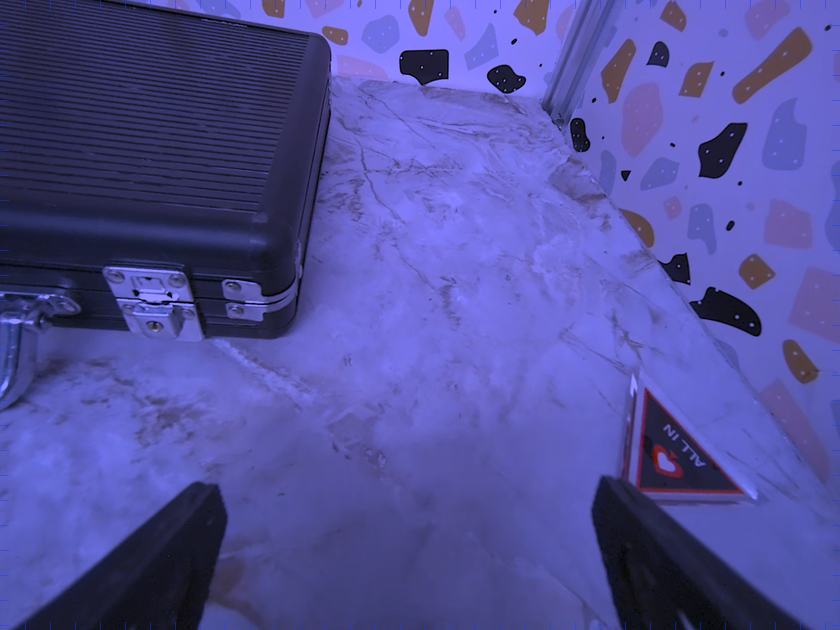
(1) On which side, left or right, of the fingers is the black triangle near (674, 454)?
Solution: The black triangle near (674, 454)? right.
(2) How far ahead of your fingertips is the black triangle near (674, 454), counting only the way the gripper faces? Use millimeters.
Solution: Something like 70 mm.
